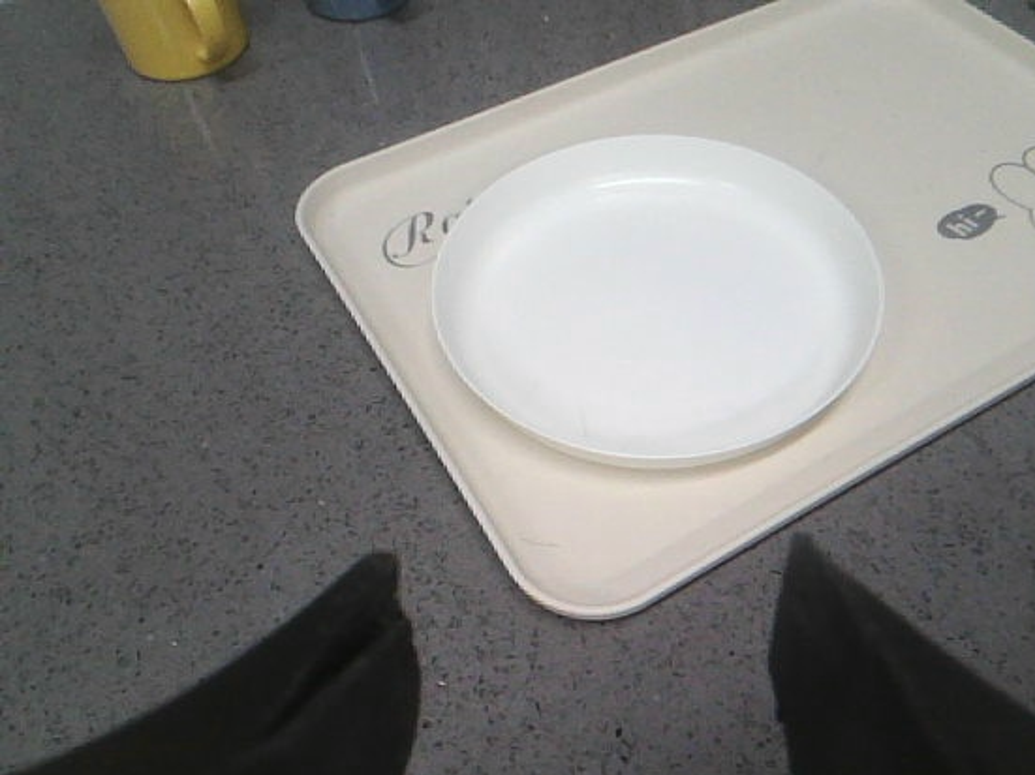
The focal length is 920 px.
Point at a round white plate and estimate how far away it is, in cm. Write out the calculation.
Location: (658, 299)
Endpoints: (432, 301), (881, 301)
Size in pixels = 881 - 432 = 449 px
Physical size ≈ 18.0 cm
Depth = focal length * physical size / size in pixels = 920 * 18.0 / 449 = 36.9 cm
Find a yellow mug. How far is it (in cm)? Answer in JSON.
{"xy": [173, 38], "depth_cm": 48.2}
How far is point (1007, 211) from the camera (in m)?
0.42
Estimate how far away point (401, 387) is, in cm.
35.3
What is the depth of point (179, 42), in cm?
48.5
